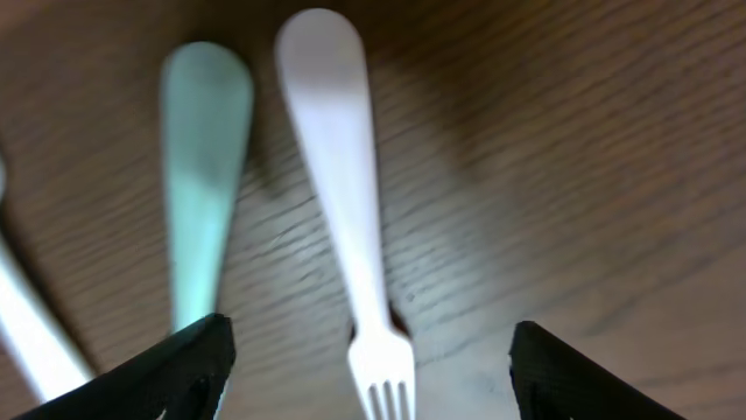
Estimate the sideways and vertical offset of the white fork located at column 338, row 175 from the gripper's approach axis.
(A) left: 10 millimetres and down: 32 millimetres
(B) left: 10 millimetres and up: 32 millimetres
B
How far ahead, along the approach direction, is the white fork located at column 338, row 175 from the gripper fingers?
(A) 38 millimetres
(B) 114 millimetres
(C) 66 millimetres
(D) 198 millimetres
A
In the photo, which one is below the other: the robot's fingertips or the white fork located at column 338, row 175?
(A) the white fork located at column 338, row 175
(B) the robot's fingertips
B
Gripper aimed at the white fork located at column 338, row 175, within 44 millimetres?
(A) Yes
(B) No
A
